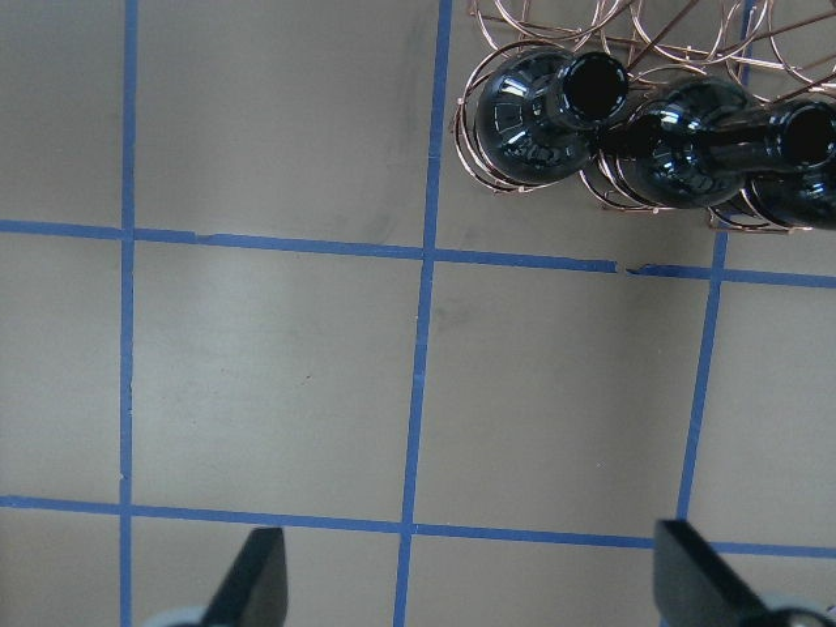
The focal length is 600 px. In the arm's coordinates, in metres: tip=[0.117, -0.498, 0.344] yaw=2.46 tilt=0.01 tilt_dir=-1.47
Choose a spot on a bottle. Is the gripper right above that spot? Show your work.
Bottle: pixel (546, 101)
Where the gripper would land: (438, 347)
Offset right in the picture ≈ 0.050 m
Offset up in the picture ≈ 0.148 m
Picture right, in the arm's axes = (cos(yaw), sin(yaw)) = (cos(2.46), sin(2.46)) = (-0.777, 0.630)
Picture up, in the arm's axes = (-sin(yaw), cos(yaw)) = (-0.630, -0.777)
Move = offset right × picture right + offset up × picture up = 0.050 × (-0.777, 0.630) + 0.148 × (-0.630, -0.777) = (-0.132, -0.083) m
Goal = tip + move = (0.117, -0.498) + (-0.132, -0.083) = (-0.015, -0.581) m
Distance to move = √((-0.132)² + (-0.083)²) = 0.156 m
Lined up (within 0.02 m)? 0.156 ≥ 0.02, so no
